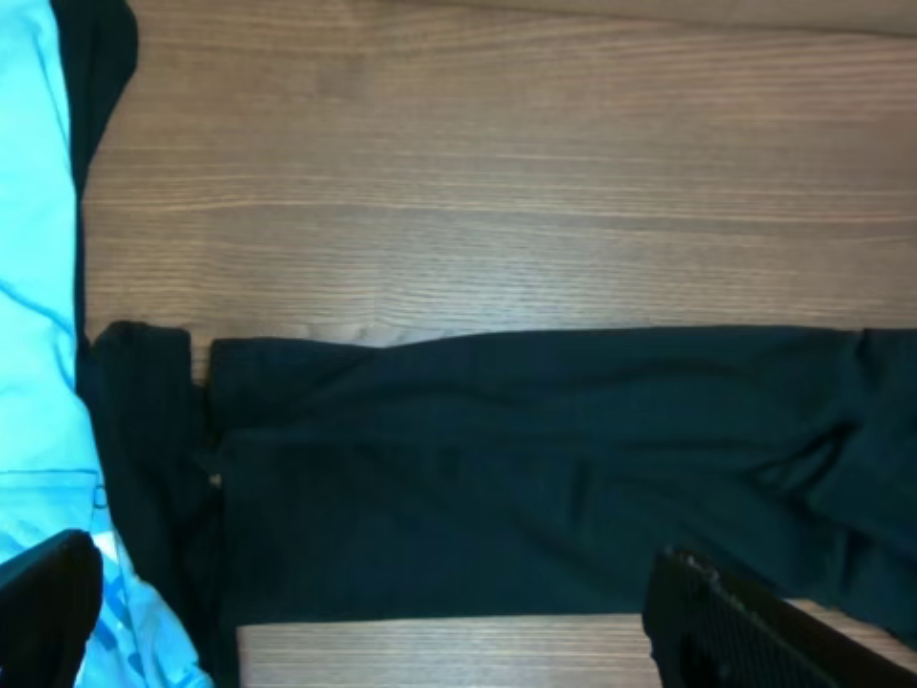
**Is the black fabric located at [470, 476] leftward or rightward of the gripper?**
right

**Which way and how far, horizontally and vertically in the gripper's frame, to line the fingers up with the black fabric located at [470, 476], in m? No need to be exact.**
0.07 right and 0.20 down

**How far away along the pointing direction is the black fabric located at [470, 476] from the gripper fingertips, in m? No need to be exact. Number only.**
0.28

